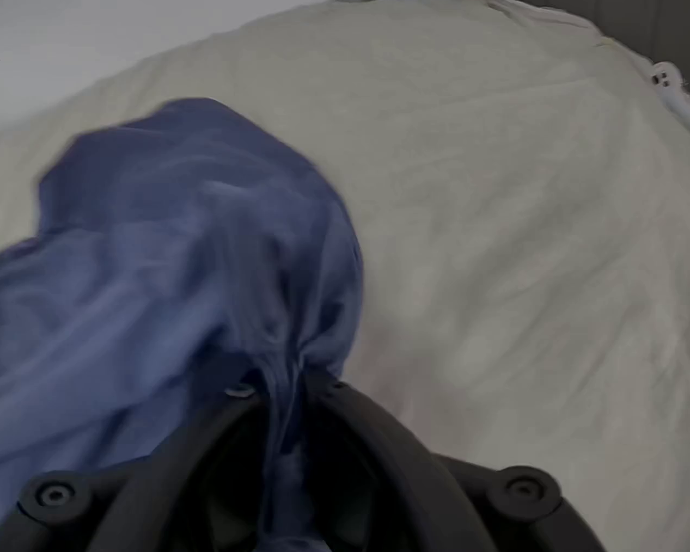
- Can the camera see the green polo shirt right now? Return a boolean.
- false
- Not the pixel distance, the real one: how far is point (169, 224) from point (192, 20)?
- approximately 85.9 centimetres
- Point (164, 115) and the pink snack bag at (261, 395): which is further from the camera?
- no pink snack bag in view
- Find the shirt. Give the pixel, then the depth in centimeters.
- (165, 269), 13.4 centimetres
